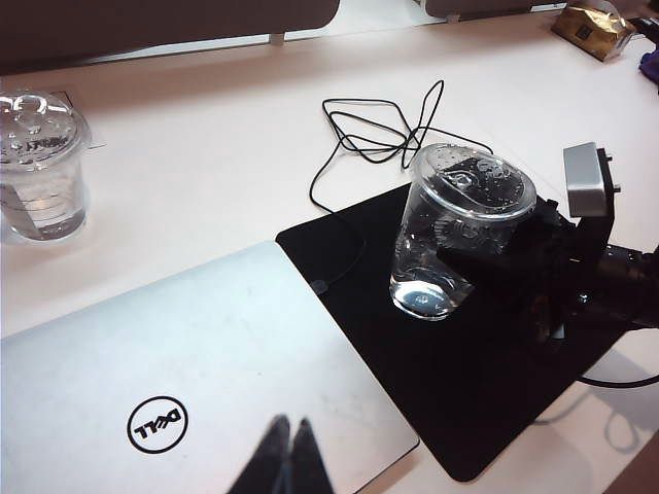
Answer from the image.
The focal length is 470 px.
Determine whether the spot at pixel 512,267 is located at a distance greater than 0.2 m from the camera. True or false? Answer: True
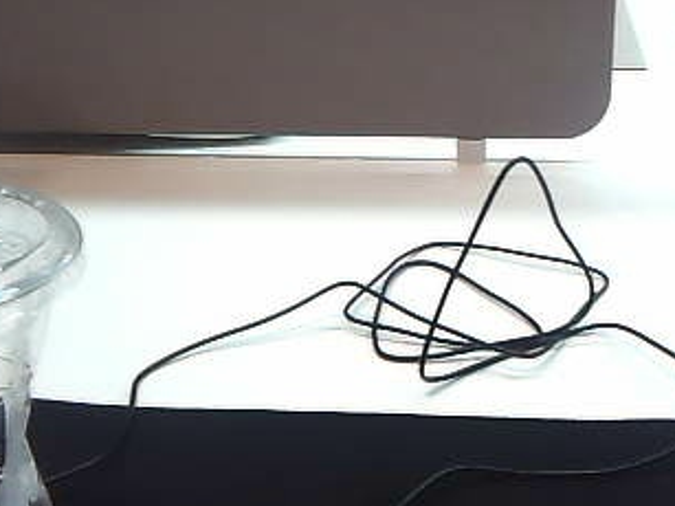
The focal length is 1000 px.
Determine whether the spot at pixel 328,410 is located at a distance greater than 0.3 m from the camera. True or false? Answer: True
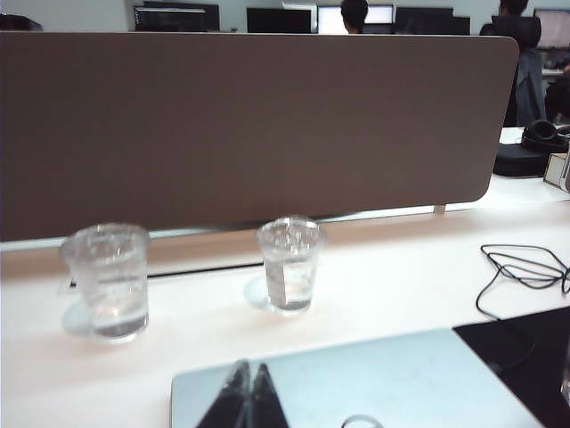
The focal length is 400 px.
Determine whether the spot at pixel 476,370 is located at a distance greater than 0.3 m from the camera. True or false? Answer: True
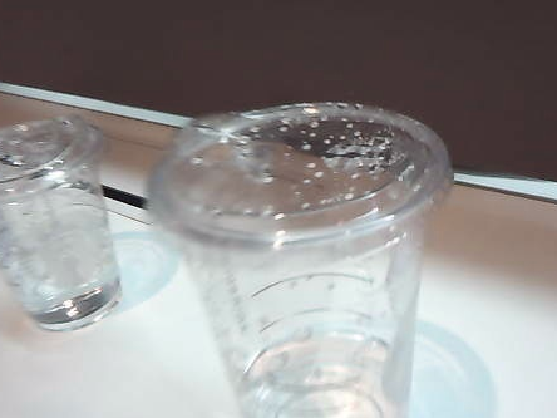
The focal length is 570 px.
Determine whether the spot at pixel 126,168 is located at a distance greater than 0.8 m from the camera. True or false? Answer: False
